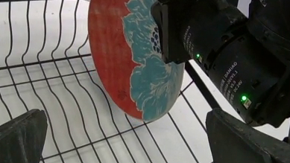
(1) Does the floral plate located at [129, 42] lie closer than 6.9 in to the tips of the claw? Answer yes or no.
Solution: No
